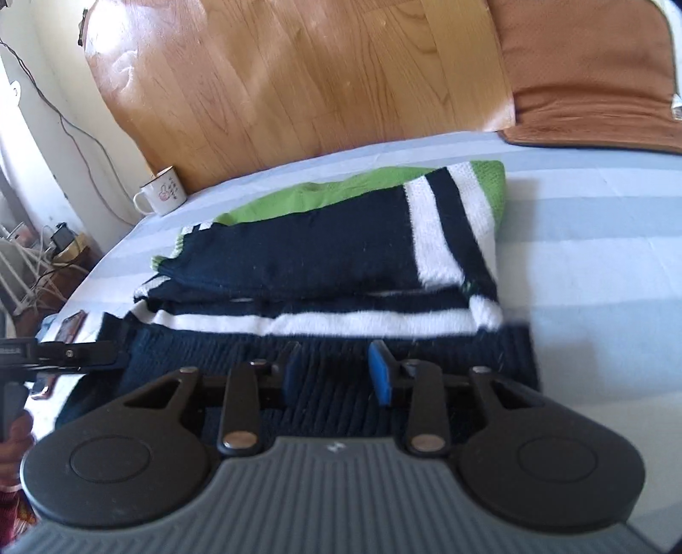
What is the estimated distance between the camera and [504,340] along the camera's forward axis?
4.93 inches

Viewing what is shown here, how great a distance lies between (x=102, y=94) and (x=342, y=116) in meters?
0.583

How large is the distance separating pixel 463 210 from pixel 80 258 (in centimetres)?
87.8

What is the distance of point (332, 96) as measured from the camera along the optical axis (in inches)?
17.41

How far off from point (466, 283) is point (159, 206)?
0.655 metres

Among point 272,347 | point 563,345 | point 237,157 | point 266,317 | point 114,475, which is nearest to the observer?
point 114,475

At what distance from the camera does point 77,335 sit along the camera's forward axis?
33.6cm

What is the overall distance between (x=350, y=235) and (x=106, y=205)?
2.729 ft

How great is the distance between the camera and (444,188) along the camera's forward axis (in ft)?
0.660

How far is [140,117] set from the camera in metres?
0.539

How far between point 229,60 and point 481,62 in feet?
1.323

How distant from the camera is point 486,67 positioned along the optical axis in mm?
330

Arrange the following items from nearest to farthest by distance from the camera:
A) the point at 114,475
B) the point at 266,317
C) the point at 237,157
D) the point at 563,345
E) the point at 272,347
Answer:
the point at 114,475, the point at 563,345, the point at 272,347, the point at 266,317, the point at 237,157

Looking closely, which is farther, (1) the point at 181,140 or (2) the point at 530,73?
(1) the point at 181,140

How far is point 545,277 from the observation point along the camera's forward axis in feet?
0.504

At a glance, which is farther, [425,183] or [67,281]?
[67,281]

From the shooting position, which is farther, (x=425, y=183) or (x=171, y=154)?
(x=171, y=154)

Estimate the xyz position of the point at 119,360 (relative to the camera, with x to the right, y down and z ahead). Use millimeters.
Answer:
(-169, 69, 211)

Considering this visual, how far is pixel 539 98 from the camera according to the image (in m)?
0.327

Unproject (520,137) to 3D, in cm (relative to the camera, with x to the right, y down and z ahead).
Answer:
(23.8, -17.2, 30.7)

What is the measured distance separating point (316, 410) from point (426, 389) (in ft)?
0.231

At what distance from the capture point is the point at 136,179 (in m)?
0.686

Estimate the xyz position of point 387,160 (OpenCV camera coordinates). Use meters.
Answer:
(0.079, -0.150, 0.384)
